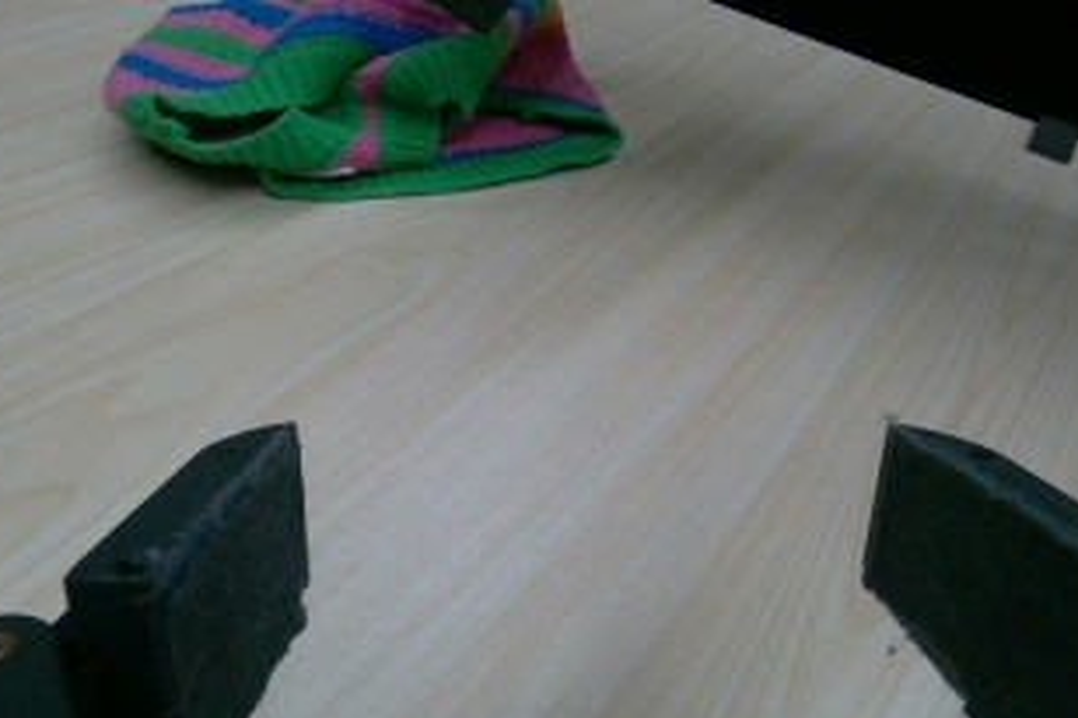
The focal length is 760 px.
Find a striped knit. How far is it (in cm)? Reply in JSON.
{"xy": [344, 96], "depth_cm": 28.4}
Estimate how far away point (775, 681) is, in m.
0.172
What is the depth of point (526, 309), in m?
0.248
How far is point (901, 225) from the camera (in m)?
0.312
